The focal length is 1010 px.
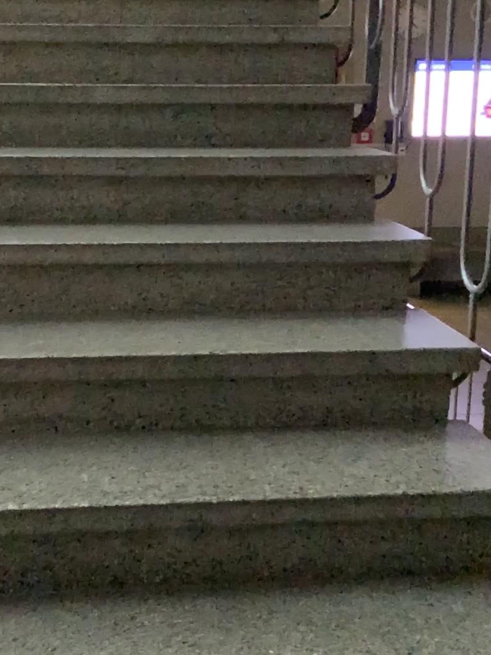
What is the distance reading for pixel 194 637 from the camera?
147 cm

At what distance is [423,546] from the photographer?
1.67 m

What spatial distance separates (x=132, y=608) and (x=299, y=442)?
0.46m

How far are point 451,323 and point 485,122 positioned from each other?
415 millimetres

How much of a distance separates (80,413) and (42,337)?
0.16 m

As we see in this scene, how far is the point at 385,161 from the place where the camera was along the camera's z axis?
8.00ft

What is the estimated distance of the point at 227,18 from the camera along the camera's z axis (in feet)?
9.76

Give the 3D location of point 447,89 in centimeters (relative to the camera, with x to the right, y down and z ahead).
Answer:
(40, -47, 202)

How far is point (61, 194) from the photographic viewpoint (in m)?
2.36

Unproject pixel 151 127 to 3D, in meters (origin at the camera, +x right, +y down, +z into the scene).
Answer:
(-0.24, -0.51, 2.56)

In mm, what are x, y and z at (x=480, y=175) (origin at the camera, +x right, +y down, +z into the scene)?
(463, -301, 2029)

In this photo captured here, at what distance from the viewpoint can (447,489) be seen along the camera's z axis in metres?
1.65

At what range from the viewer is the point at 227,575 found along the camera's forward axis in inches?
63.9

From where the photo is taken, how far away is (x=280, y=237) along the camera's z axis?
2194 millimetres

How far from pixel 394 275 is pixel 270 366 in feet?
1.51

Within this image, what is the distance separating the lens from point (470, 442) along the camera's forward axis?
6.21 ft
